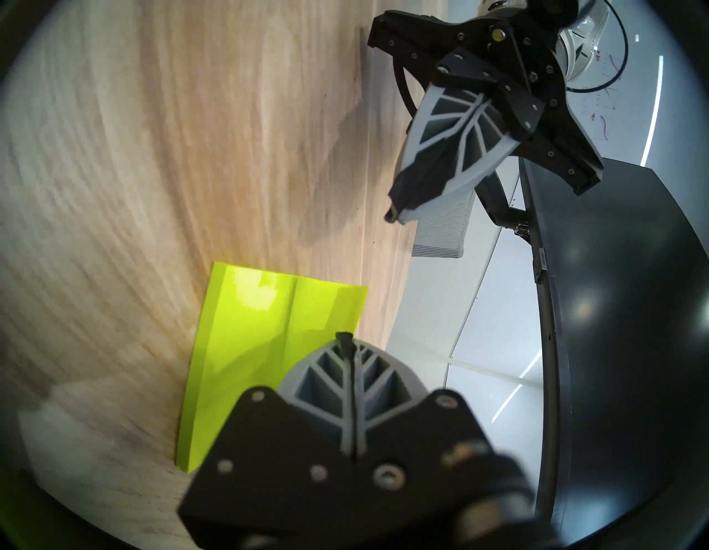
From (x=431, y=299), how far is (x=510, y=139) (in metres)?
2.48

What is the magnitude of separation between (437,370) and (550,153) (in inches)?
117.58

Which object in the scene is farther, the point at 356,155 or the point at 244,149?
the point at 356,155

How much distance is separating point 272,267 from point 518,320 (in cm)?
265.9

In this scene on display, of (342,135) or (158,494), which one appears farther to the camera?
(342,135)

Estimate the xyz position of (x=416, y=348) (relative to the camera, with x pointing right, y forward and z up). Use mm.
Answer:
(707, 2832, -852)

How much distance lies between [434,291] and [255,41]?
246.8 cm

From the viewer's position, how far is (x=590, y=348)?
0.24 m

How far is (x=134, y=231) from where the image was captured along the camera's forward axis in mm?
57

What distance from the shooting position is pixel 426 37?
125mm

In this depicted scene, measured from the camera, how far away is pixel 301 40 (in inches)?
3.64

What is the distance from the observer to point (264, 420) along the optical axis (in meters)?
0.07

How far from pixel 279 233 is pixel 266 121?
44 millimetres

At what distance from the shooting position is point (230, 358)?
0.10 m

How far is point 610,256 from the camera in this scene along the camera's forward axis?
32.2cm

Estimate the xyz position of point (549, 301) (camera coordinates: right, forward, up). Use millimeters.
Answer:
(238, 298, -40)

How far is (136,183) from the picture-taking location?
0.05 m

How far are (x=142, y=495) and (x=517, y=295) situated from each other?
254.1 cm

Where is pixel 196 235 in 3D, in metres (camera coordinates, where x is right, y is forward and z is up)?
(-0.044, 0.075, 0.010)

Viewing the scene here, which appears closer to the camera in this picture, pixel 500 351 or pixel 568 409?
pixel 568 409

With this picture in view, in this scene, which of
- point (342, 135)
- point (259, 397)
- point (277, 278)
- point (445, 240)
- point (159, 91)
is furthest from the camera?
point (445, 240)

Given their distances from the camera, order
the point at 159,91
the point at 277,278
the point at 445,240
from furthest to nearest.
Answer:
the point at 445,240 > the point at 277,278 > the point at 159,91

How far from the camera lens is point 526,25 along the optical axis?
0.10 m
